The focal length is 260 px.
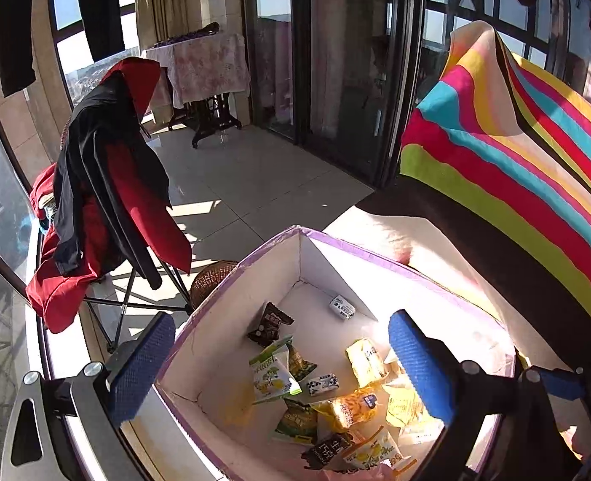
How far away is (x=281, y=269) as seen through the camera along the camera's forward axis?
333 mm

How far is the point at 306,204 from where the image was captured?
1.21 meters

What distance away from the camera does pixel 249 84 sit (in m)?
1.50

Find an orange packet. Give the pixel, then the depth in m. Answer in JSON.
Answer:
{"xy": [353, 409], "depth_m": 0.230}

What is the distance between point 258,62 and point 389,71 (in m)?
1.04

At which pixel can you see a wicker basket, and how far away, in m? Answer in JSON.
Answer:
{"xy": [212, 278], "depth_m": 0.833}

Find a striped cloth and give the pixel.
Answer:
(515, 166)

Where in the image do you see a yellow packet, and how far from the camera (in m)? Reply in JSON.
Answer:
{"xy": [404, 406], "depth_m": 0.250}

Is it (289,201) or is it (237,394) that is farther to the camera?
(289,201)

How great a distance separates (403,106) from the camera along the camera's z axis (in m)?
0.94

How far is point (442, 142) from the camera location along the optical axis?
0.21m

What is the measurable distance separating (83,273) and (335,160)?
1.32 metres

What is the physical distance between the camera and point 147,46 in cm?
136.4

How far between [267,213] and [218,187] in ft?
1.13

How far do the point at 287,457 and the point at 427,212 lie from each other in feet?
0.96

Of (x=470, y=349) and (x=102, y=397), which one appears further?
(x=470, y=349)

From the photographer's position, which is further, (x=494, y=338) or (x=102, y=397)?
(x=494, y=338)

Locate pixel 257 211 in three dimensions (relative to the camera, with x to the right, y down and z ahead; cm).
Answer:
(-17.5, -13.2, 117.5)

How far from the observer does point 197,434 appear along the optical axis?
0.16 m

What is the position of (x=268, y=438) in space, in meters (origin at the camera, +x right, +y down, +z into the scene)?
(-0.028, 0.229, 0.236)

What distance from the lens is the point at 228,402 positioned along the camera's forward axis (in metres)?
0.26

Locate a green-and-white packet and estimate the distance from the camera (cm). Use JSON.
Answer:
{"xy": [273, 375], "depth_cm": 25.4}

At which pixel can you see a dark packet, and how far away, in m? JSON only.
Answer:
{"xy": [271, 324], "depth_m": 0.318}
